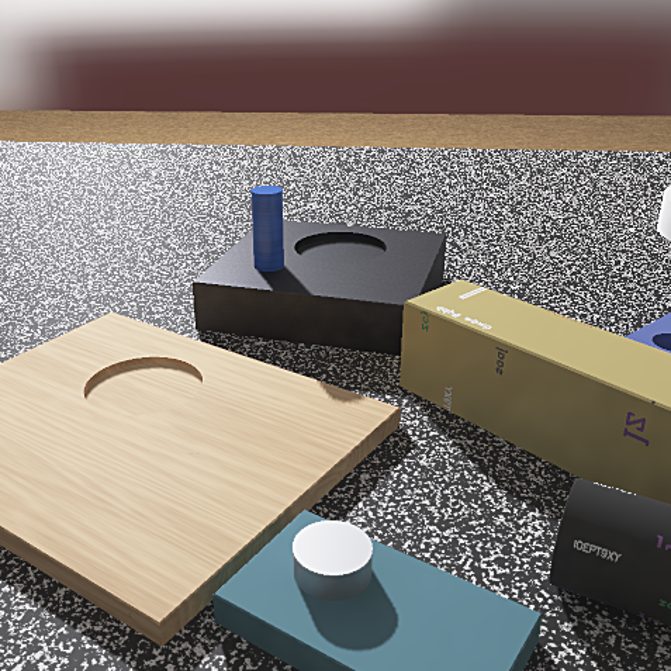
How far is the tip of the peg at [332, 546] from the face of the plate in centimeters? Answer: 1cm
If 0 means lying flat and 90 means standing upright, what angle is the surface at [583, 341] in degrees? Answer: 0°
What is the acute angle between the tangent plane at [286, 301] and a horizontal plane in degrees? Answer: 90°
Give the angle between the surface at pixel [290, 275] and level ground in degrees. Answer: 0°
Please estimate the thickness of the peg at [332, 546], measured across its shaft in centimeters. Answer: 2cm
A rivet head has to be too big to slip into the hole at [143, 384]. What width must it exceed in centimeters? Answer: 5cm
